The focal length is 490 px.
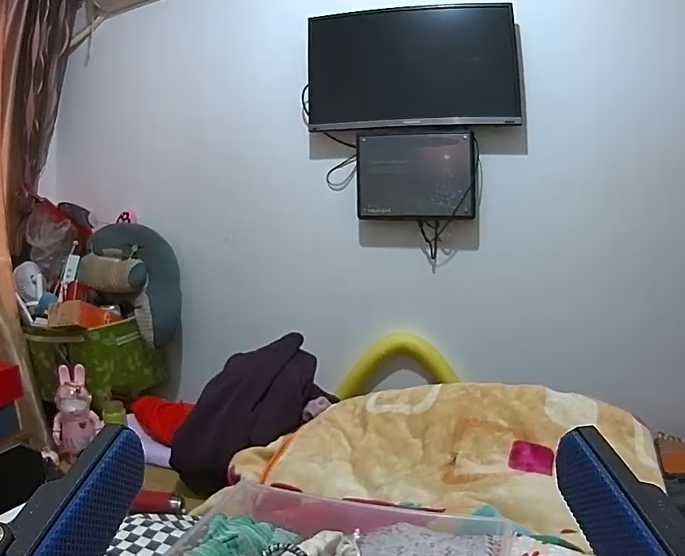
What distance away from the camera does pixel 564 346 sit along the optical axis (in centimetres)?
158.1

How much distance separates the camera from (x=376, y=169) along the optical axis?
1619 mm

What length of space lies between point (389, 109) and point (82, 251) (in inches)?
54.76

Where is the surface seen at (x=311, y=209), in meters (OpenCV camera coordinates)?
(-0.113, -0.247, 1.778)

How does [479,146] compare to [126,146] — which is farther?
[126,146]

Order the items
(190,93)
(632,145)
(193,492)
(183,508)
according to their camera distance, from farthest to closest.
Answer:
(190,93) → (632,145) → (193,492) → (183,508)

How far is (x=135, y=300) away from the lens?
1.819m

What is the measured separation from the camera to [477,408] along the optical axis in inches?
35.77

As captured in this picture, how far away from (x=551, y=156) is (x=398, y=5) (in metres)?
0.766

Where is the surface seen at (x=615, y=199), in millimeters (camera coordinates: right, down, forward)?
(919, -272, 1472)

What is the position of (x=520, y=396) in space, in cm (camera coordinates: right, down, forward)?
(35.1, 23.2, 91.1)

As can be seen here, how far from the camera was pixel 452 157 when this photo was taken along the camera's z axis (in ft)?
5.062

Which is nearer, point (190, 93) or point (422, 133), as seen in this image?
point (422, 133)

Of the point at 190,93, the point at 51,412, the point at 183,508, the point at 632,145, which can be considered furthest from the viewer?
the point at 190,93

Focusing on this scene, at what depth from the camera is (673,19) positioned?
1.311 meters

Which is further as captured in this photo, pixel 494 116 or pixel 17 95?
pixel 17 95

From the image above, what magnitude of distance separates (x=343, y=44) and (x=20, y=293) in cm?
161.9

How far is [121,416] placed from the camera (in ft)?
3.584

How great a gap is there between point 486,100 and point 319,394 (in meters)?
1.056

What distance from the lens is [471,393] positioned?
0.944m

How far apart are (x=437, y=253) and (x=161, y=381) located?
129.7 cm

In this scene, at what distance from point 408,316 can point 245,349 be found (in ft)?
2.155

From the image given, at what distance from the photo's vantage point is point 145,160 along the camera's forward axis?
1954 millimetres
